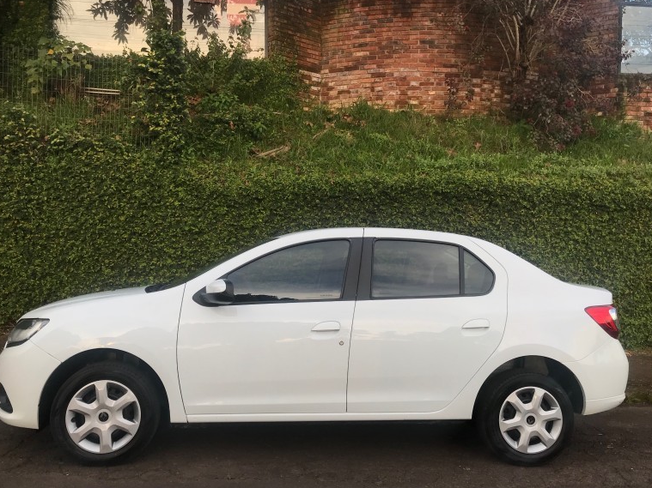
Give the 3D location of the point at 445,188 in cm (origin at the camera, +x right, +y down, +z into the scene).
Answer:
(138, -64, 713)

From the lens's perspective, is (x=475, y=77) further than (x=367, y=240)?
Yes

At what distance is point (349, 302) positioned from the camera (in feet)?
13.6

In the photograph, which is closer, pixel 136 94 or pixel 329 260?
pixel 329 260

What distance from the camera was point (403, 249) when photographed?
439cm

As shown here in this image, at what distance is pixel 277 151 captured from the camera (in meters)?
8.53

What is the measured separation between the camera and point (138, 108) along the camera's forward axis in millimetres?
7919

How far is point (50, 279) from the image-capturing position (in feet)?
23.6

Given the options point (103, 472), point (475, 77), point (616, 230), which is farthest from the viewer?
point (475, 77)

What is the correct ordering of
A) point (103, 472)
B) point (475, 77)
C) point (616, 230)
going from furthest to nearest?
point (475, 77) > point (616, 230) > point (103, 472)

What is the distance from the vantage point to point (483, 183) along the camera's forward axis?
7088 mm

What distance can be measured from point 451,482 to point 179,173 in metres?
4.86

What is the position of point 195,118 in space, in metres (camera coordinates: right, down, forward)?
(-1.82, -1.74, 8.56)

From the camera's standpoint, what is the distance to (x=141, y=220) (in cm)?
724

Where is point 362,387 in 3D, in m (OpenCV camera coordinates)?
(0.24, 0.95, 4.09)

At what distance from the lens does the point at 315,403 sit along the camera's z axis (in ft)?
13.4

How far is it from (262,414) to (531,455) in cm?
184

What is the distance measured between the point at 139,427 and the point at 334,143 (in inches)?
226

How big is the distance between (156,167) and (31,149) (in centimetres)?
145

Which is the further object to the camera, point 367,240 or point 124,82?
point 124,82

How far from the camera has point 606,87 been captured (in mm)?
10243

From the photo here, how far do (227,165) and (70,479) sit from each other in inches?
175

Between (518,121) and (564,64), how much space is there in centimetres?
108
